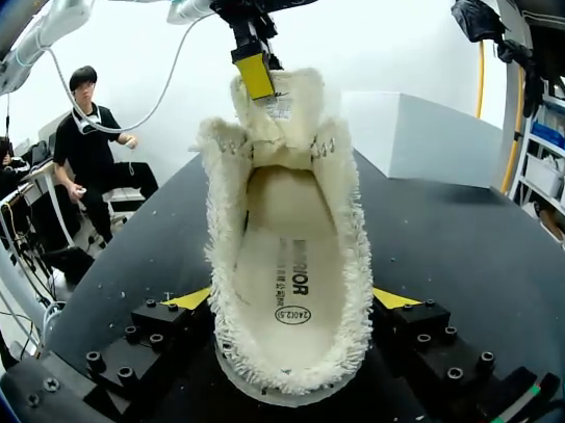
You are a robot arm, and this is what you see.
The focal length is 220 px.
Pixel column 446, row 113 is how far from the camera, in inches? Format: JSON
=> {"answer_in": 10.3}
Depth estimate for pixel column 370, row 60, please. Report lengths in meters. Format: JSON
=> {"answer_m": 1.133}
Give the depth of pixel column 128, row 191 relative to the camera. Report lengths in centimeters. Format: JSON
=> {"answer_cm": 174.4}
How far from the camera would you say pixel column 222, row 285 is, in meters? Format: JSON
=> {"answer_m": 0.083}
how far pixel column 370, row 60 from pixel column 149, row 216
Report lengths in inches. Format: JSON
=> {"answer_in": 61.3}
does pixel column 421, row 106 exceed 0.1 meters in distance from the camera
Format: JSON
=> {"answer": true}
